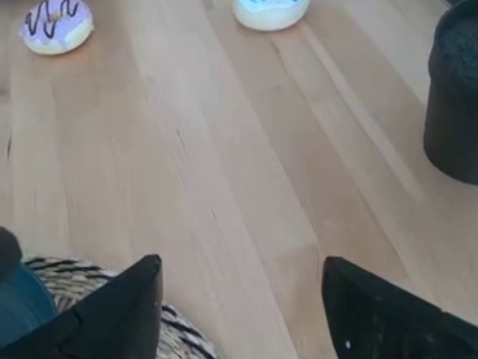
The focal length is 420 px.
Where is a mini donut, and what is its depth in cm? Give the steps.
Position in the image: (272, 1)
Edge pixels: (233, 5), (307, 5)
Apparent size = 307 - 233 = 74 px
Real size ~ 7.9 cm
Depth = focal length * real size / apparent size = 420 * 7.9 / 74 = 44.8 cm
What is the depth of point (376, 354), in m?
0.080
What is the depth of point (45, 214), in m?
0.368
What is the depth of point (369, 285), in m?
0.087
